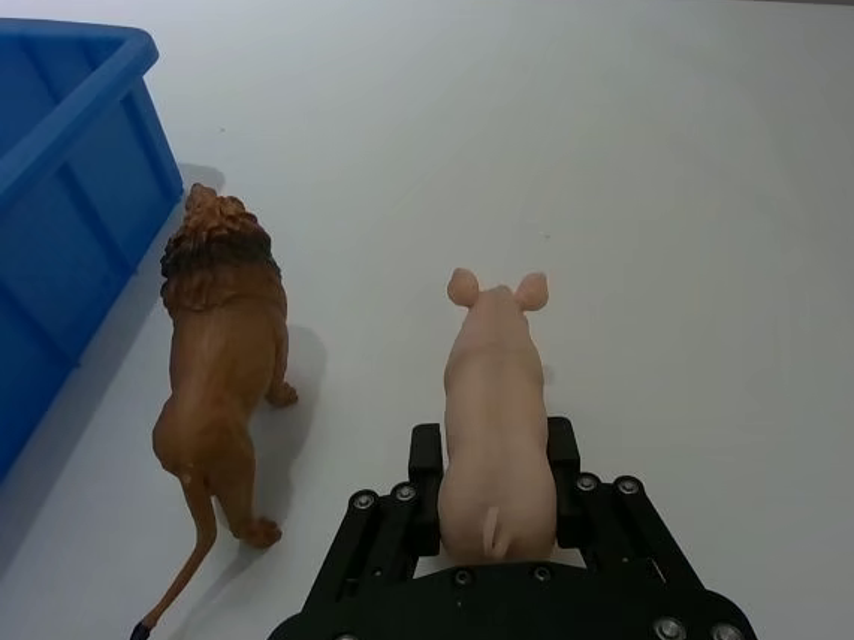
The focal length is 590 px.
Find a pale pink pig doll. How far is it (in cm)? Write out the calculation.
Location: (497, 398)
Endpoints: (444, 417), (546, 417)
Apparent size = 546 - 444 = 102 px
True size: about 2.7 cm
Depth = focal length * true size / apparent size = 590 * 2.7 / 102 = 15.6 cm
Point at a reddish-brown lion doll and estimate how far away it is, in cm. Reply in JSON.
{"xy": [220, 352], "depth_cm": 15.8}
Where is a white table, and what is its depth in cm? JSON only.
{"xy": [748, 159], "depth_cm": 31.1}
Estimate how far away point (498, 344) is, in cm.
16.4
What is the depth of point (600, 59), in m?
0.380
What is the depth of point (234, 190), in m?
0.283
